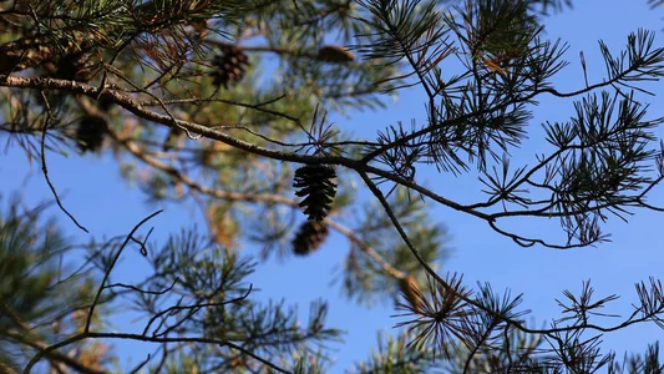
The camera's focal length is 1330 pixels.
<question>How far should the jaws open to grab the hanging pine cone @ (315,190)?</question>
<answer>0.04 m</answer>
